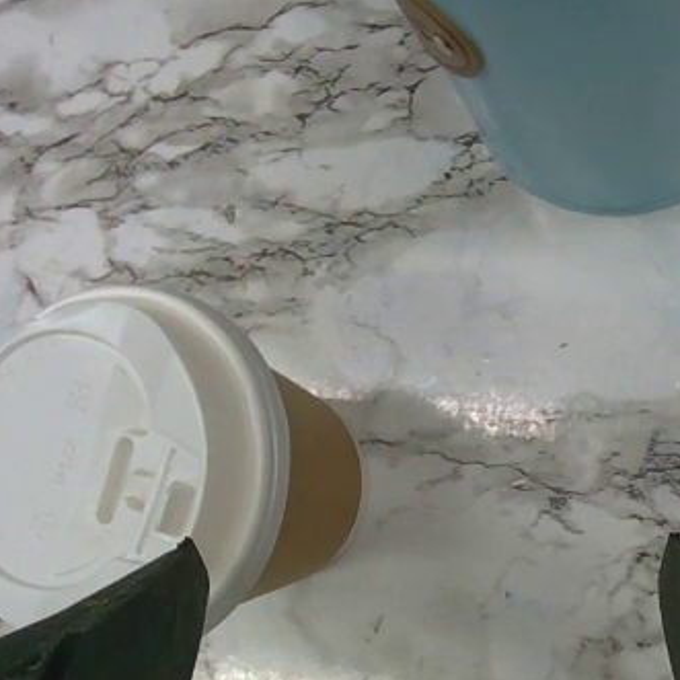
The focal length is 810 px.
**From the tips of the fingers, how far forward along the approach axis is the blue cup?
(A) 103 millimeters (B) 189 millimeters**
(A)

**How far does the TCP still need to travel forward to reach the level of the lid near (74, 432)?
(A) 82 millimeters (B) 43 millimeters**
(B)

**For alignment with the lid near (74, 432), is a rightward move of the end effector required?
(A) Yes (B) No**
(B)

**quick check: the blue cup left or right of the tool tip
(A) right (B) left**
(A)

